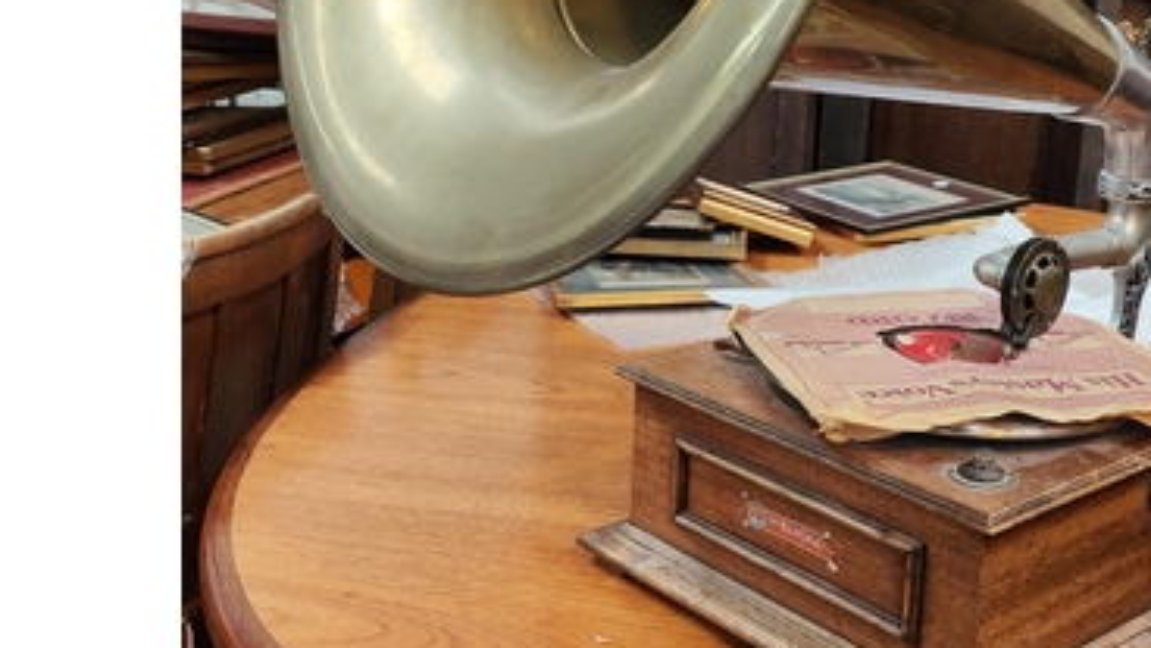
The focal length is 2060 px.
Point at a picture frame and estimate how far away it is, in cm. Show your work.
Position in the image: (886, 195)
Edges: (755, 186), (1024, 201)
Size in the image = sqrt((1024 - 755)^2 + (201 - 186)^2) = 269 px
Real size: about 24.6 cm
Distance = focal length * real size / size in the image = 2060 * 24.6 / 269 = 188.4 cm
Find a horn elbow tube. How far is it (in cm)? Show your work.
Position in the image: (1130, 117)
Edges: (1105, 17), (1133, 180)
Size in the image = sqrt((1133 - 1105)^2 + (180 - 17)^2) = 165 px
Real size: about 10.6 cm
Distance = focal length * real size / size in the image = 2060 * 10.6 / 165 = 132.3 cm
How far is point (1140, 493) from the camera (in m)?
1.13
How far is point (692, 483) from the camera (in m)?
1.17
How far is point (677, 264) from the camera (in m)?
1.62
